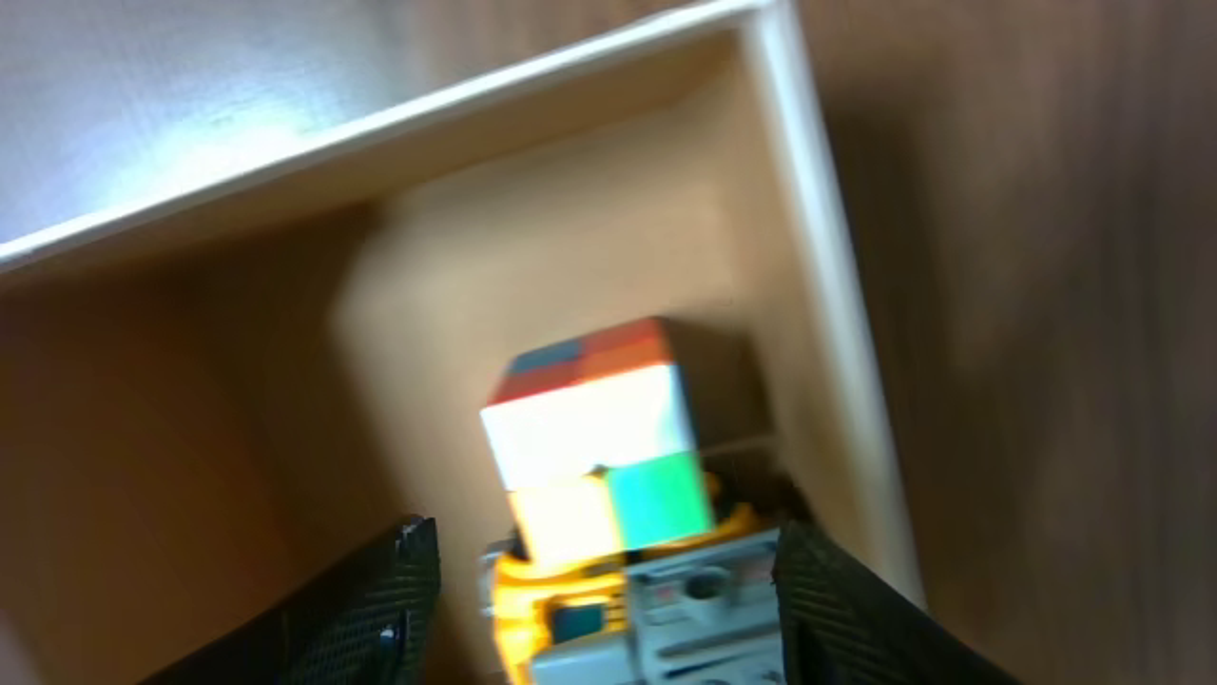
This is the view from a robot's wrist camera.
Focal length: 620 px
- To bring the box at (269,324) to the colourful puzzle cube at (584,415), should the robot move it toward the left or the right side of the image?
a) left
b) right
- b) right
- is a 7 cm opening between the fingers wide enough for the colourful puzzle cube at (584,415)?
a) Yes
b) No
- a) Yes
